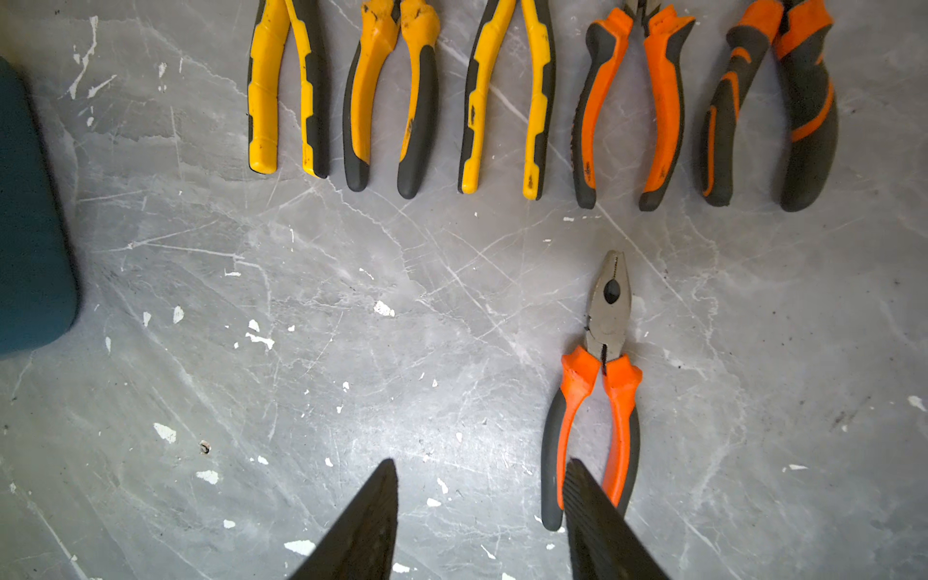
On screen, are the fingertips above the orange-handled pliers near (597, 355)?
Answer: No.
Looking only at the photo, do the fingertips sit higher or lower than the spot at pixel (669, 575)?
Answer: The fingertips are higher in the photo.
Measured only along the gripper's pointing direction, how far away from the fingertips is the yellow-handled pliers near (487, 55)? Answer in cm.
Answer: That'd be 16.1 cm.
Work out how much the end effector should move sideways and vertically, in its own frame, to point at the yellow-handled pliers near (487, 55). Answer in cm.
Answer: To center the yellow-handled pliers near (487, 55) on the tool axis, the gripper moves 0.6 cm to the right and 11.7 cm up.
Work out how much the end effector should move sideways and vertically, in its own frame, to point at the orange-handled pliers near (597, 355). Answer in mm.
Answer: To line the gripper up with the orange-handled pliers near (597, 355) in its own frame, it should move 70 mm to the right and 26 mm down.
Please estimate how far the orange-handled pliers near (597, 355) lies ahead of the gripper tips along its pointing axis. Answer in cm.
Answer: Around 9.0 cm forward.
